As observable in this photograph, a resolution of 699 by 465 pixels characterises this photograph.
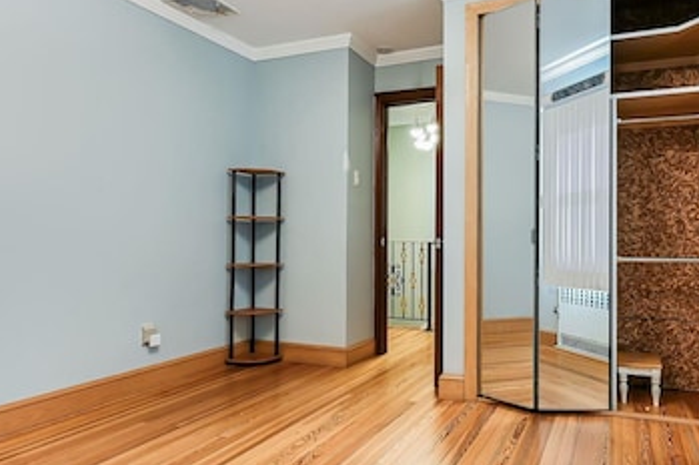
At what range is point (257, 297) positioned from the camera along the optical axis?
447cm

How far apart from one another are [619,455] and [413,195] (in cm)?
576

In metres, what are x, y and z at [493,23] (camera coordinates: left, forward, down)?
(-0.91, 3.06, -1.29)

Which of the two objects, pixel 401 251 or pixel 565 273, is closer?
pixel 565 273

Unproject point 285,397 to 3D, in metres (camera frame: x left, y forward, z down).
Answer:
(0.37, 3.27, 1.03)

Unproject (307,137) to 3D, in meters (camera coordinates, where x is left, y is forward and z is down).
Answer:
(0.31, 4.29, -0.78)

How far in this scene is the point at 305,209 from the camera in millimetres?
4286

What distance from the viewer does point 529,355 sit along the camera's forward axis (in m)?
2.84

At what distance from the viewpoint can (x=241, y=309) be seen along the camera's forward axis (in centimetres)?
425

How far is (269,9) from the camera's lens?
146 inches

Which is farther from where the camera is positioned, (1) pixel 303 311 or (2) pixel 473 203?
(1) pixel 303 311

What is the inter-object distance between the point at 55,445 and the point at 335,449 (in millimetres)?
1344

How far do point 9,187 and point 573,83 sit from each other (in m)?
3.04

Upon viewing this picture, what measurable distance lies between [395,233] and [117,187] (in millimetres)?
4811

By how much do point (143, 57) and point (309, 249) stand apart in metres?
1.78

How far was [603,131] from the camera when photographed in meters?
2.68

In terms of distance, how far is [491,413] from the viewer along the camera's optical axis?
9.26ft

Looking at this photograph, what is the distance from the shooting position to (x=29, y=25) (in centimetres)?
296

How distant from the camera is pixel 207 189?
13.4 ft

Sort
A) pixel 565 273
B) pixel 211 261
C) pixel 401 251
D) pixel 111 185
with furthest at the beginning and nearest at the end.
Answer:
pixel 401 251 → pixel 211 261 → pixel 111 185 → pixel 565 273

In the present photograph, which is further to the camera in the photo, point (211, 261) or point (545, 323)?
point (211, 261)

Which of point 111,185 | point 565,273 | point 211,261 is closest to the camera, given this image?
point 565,273

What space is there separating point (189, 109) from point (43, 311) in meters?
1.68
